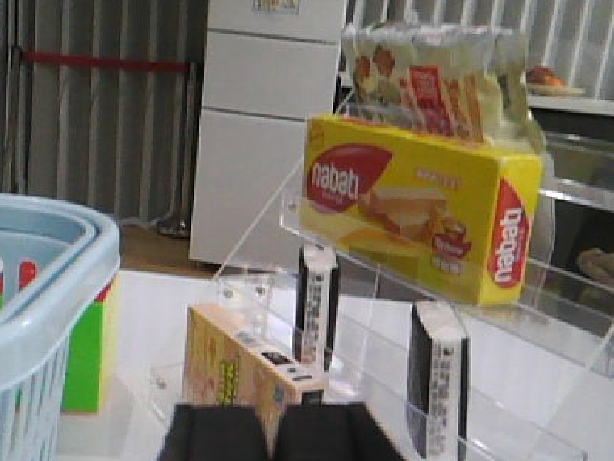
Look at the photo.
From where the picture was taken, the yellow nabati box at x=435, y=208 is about 47.7cm away.
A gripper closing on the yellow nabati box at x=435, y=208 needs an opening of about 9.4cm.
